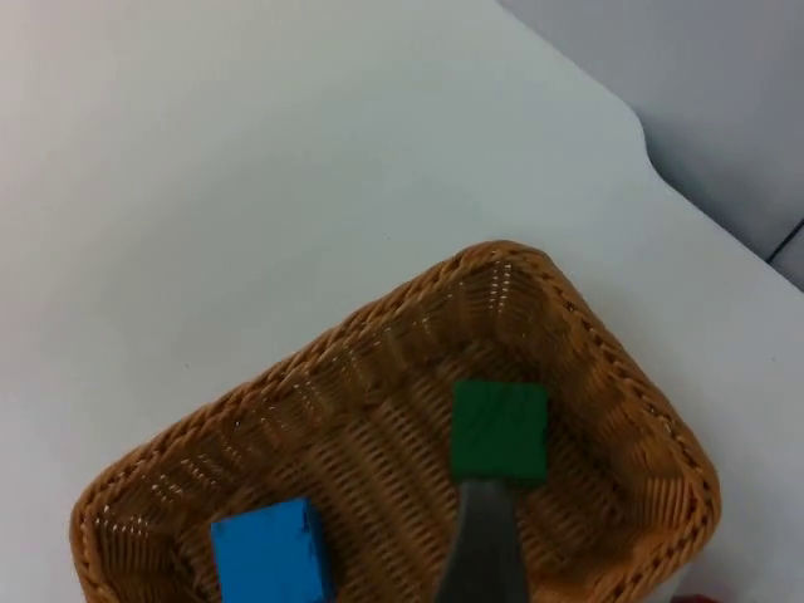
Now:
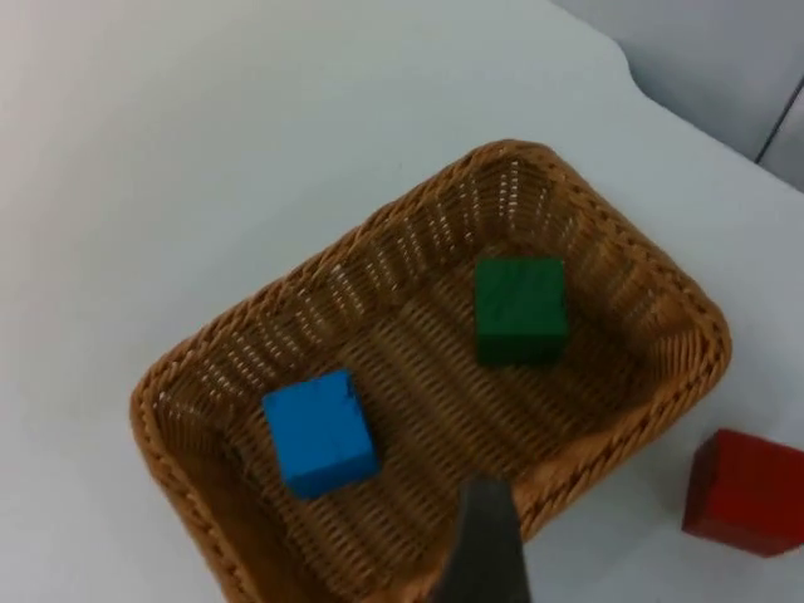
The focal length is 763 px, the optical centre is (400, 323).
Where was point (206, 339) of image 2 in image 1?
[158, 449]
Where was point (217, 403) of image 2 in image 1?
[169, 510]
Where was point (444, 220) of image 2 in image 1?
[426, 321]
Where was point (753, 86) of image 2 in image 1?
[776, 183]
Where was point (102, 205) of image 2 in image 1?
[67, 260]
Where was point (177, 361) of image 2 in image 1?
[126, 472]
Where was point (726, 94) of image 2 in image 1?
[747, 186]
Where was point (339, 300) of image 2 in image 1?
[308, 404]
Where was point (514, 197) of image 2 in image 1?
[505, 299]
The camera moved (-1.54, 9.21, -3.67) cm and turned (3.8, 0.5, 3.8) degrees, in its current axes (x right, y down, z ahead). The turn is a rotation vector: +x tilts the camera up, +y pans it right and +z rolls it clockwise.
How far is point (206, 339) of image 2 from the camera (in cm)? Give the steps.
Same point in image 1: (158, 449)
Lens distortion: small
Without the rotation = (158, 449) rotated by (-3.8, -0.5, -3.8) degrees = (158, 518)
Disparity in y = 518 − 339 = 179 px
Pixels from centre = 518 − 323 = 195 px
Depth = (focal length × move down − pixels from centre × move ahead) ÷ disparity = (763 × 9.21 − 195 × (-3.67)) ÷ 179 = (7027.23 − (-715.65)) ÷ 179 = 7742.88 ÷ 179 = 43.3 cm
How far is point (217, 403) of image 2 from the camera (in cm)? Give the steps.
Same point in image 1: (169, 510)
Lens distortion: small
Without the rotation = (169, 510) rotated by (-3.8, -0.5, -3.8) degrees = (172, 581)
Disparity in y = 581 − 403 = 178 px
Pixels from centre = 581 − 323 = 258 px
Depth = (focal length × move down − pixels from centre × move ahead) ÷ disparity = (763 × 9.21 − 258 × (-3.67)) ÷ 178 = (7027.23 − (-946.86)) ÷ 178 = 7974.09 ÷ 178 = 44.8 cm
